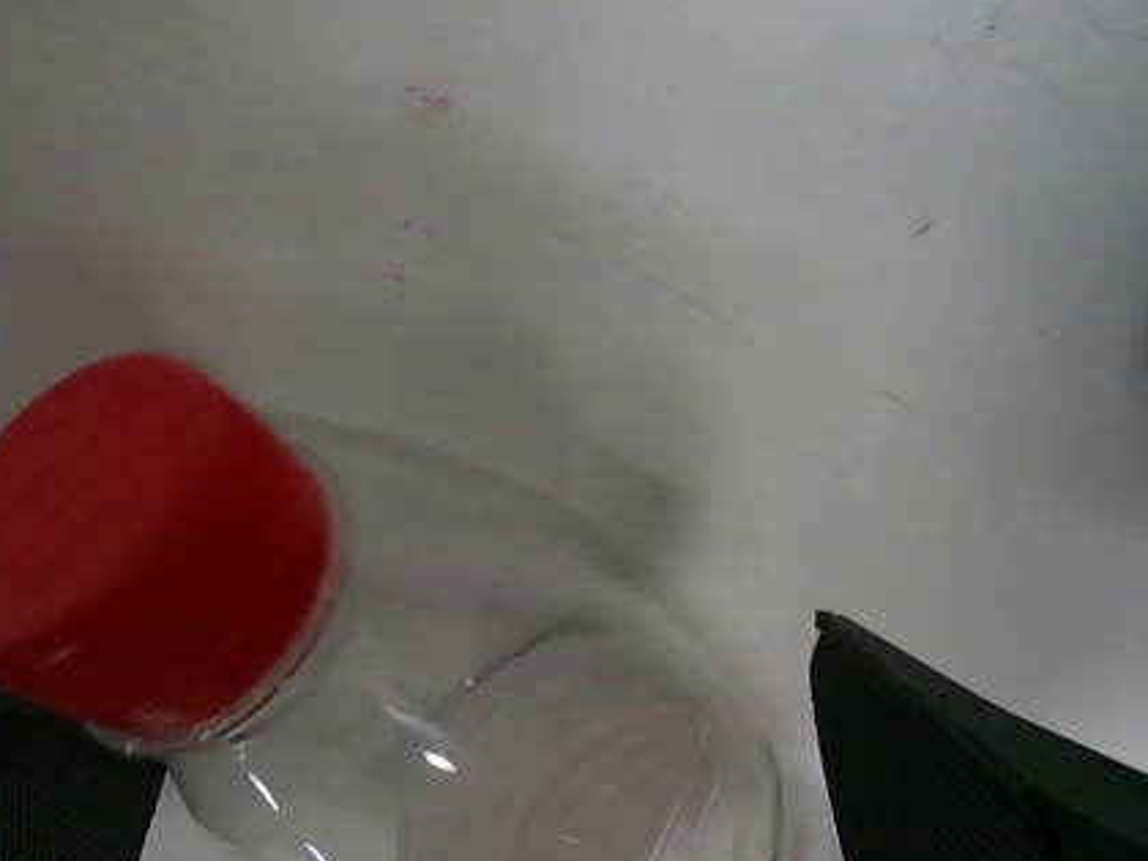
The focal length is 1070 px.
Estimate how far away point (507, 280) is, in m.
0.129
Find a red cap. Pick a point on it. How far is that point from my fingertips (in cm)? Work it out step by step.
Where the fingertips would meet: at (490, 636), depth ≈ 14.9 cm
Red cap: at (132, 539), depth ≈ 9.0 cm
Ahead = object depth - fingertip depth = 9.0 - 14.9 = -5.9 cm
Right of the fingertips ≈ -2.8 cm
Down from the fingertips ≈ -1.5 cm
Straight-line distance = sqrt(ahead^2 + right^2 + down^2) = sqrt((-5.9)^2 + (-2.8)^2 + (-1.5)^2) = 6.7 cm
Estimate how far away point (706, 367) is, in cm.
15.2
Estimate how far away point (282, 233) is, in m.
0.114
